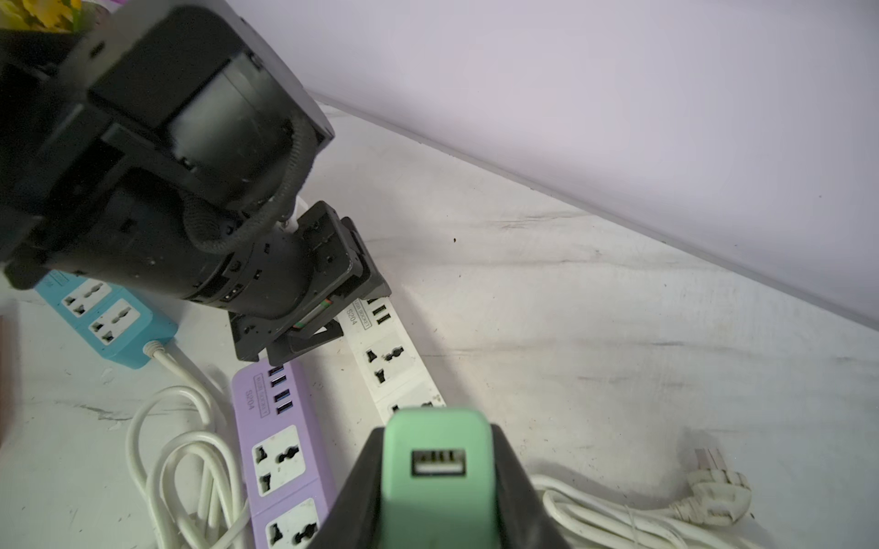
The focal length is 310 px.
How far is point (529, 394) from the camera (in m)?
0.278
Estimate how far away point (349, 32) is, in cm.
42.5
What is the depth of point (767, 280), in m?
0.331
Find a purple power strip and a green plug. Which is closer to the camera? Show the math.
Purple power strip: pixel (288, 477), depth ≈ 22.5 cm
Green plug: pixel (437, 454), depth ≈ 7.6 cm
Comparison: 7.6 < 22.5
Answer: green plug
